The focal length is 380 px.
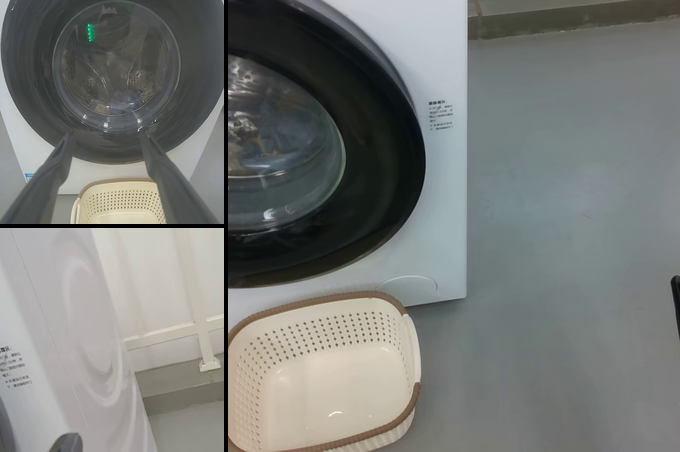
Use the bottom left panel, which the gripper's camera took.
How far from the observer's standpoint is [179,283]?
1.37 m

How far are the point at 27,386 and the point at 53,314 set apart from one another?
103 mm

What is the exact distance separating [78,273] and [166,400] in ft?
2.46

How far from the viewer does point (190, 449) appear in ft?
3.35

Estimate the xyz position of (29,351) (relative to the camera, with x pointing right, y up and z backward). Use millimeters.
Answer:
(-88, -14, -415)

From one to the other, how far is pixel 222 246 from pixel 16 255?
1036mm

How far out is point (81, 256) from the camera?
0.68m

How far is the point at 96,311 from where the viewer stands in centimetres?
68.7

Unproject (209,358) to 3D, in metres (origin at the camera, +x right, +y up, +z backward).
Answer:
(0.345, -0.063, -1.332)

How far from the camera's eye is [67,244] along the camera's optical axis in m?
0.62

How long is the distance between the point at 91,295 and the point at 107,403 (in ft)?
0.64

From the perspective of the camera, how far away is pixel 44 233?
53.4cm

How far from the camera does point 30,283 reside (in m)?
0.45

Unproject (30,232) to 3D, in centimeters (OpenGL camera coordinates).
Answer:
(-9.5, 12.4, -48.6)

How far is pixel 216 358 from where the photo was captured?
1432 millimetres

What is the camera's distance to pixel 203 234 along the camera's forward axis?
4.344 feet

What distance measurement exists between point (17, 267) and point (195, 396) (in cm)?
95.1

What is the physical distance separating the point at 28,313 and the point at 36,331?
0.81 inches
